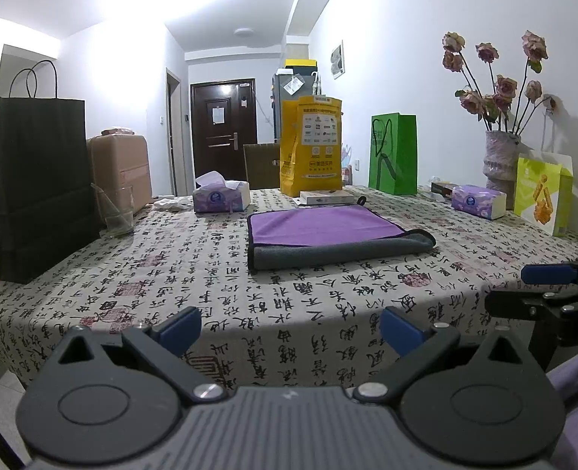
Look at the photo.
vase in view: 1
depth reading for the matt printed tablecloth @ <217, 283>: 348 mm
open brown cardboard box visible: 0
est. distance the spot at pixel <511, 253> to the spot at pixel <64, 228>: 837 mm
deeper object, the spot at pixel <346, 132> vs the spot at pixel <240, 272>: The spot at pixel <346, 132>
